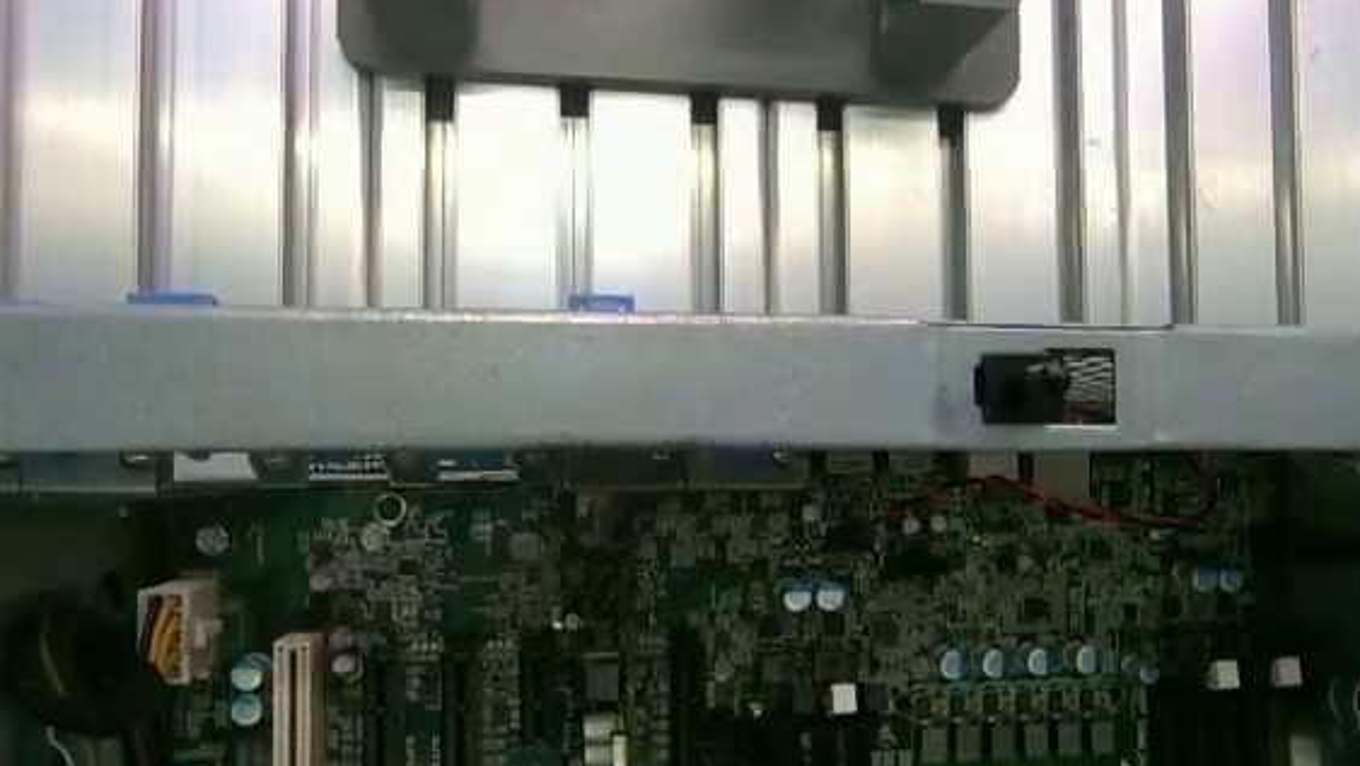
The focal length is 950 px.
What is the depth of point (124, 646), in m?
0.210
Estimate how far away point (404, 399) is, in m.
0.111
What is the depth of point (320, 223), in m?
0.273
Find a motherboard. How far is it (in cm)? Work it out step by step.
Pixel: (923, 639)
Endpoints: (172, 717), (1234, 646)
Size in the image = √((1234 - 172)² + (717 - 646)²) = 1064 px
Physical size ≈ 30.1 cm
Depth = focal length · physical size / size in the image = 950 · 30.1 / 1064 = 26.9 cm
